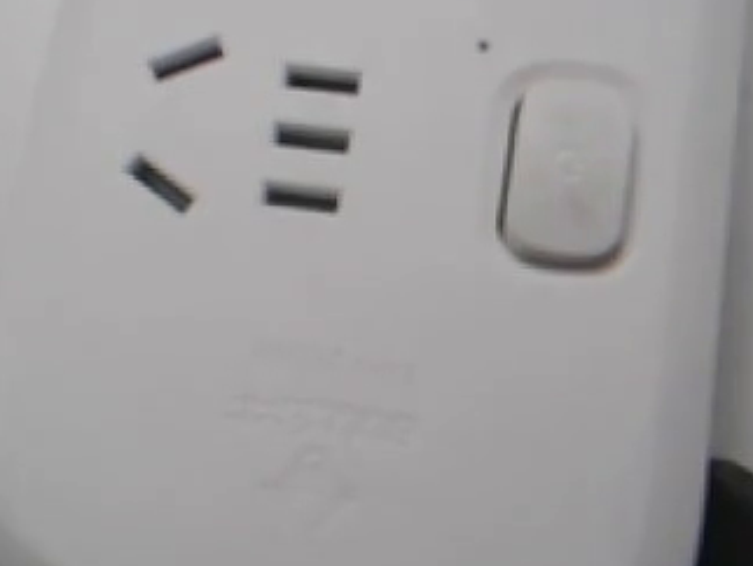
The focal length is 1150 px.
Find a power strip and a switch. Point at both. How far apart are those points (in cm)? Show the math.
Power strip: at (342, 405), depth ≈ 10.1 cm
Switch: at (567, 197), depth ≈ 10.5 cm
Gap in the image plane ≈ 2.8 cm
Depth gap = 10.5 − 10.1 = 0.4 cm
Distance = √(gap in the image plane² + depth gap²) = √(2.8² + 0.4²) = 2.8 cm
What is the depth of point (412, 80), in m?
0.11
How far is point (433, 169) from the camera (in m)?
0.11
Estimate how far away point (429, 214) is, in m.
0.10
